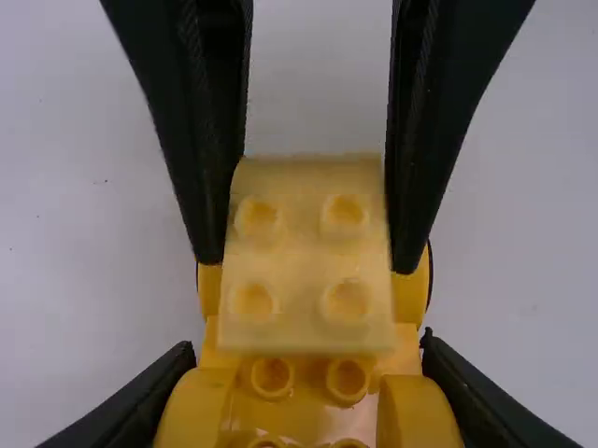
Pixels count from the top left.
Point to the tape, then give the depth in cm.
Answer: I don't see the tape anywhere in the frame.
